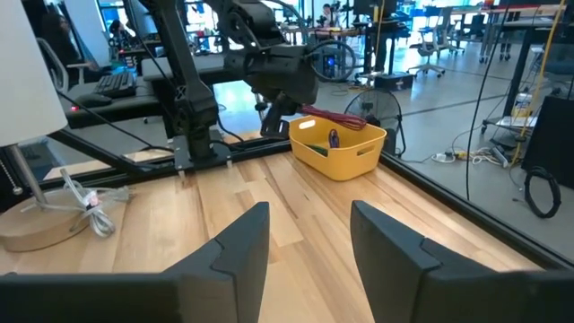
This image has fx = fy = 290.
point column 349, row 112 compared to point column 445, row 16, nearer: Point column 349, row 112
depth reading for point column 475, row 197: 1.9 metres
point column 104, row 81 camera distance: 1.2 metres
